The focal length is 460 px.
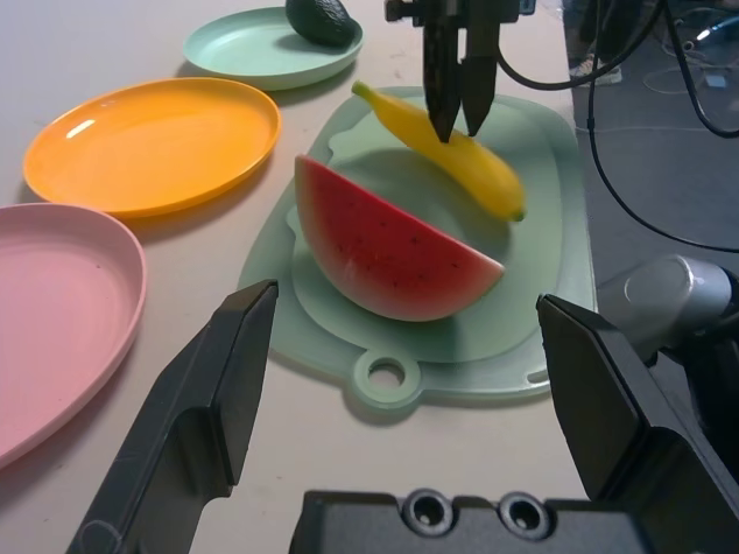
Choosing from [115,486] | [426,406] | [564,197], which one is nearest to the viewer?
[115,486]

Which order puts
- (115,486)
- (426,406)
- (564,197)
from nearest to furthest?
(115,486) < (426,406) < (564,197)

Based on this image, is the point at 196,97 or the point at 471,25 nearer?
the point at 471,25

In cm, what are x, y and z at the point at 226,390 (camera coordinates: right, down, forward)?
(-2.7, 2.1, 8.5)

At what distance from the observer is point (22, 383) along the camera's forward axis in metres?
0.24

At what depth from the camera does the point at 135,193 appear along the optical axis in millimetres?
343

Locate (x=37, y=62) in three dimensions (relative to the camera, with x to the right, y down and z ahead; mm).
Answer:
(-384, -249, 529)

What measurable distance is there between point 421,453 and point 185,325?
0.15 meters

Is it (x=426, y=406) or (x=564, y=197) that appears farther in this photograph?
(x=564, y=197)

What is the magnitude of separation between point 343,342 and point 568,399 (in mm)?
156

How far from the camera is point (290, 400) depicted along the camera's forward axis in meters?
0.23

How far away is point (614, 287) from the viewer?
42.1cm

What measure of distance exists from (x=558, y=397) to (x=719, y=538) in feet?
0.15

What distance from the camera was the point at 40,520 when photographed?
199mm

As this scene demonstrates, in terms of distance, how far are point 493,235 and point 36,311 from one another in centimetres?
29.1

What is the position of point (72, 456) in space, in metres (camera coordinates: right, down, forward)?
(-0.142, 0.086, 0.217)

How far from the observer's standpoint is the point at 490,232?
1.002 feet

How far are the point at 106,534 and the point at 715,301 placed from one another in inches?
16.86

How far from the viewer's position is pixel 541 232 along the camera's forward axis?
0.30 metres

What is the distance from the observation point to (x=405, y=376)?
232mm

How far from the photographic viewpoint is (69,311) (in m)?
0.28

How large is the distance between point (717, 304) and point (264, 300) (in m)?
0.39

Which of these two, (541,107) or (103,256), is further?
(541,107)
